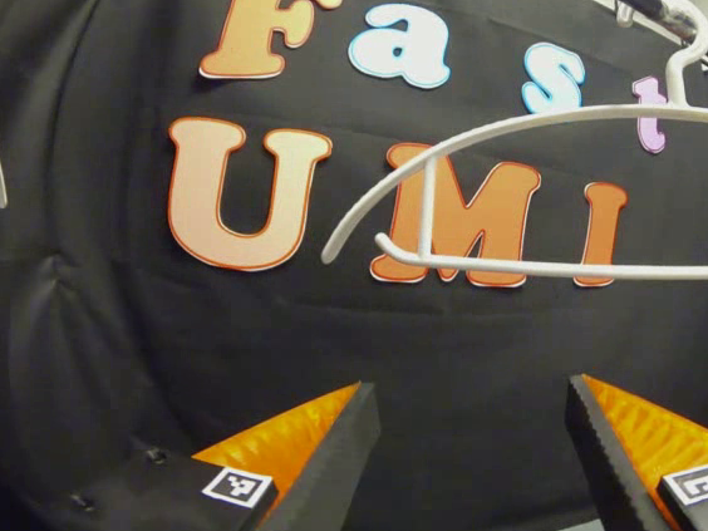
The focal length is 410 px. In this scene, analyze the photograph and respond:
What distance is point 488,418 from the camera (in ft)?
2.772

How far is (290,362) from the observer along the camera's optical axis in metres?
0.786

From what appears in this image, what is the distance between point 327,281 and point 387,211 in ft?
0.626

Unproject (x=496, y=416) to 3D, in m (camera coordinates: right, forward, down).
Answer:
(0.303, 0.844, 0.413)

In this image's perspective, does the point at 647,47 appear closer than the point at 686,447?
No

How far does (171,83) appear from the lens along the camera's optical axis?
2.184ft

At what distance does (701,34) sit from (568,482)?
4.027ft

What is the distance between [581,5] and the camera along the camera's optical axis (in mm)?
699

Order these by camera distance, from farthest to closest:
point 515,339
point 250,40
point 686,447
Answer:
1. point 515,339
2. point 250,40
3. point 686,447

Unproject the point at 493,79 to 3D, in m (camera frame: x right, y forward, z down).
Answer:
(0.282, 0.730, -0.449)

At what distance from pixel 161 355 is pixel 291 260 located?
382 millimetres

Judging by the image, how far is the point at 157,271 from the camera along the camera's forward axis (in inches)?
28.84

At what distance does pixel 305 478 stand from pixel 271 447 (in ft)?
0.061

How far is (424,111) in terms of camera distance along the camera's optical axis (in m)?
0.734

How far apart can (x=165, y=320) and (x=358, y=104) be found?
2.033 feet

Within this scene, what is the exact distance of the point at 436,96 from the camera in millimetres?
732

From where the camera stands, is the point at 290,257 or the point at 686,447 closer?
the point at 686,447

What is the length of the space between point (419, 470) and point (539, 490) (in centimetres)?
37.1

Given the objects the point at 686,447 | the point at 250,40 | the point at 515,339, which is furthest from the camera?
the point at 515,339

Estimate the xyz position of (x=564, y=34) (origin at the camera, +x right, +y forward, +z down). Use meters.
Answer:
(0.475, 0.713, -0.629)

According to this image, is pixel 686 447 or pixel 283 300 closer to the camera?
pixel 686 447

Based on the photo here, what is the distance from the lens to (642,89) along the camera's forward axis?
2.333ft

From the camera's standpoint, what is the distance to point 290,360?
78.6 centimetres
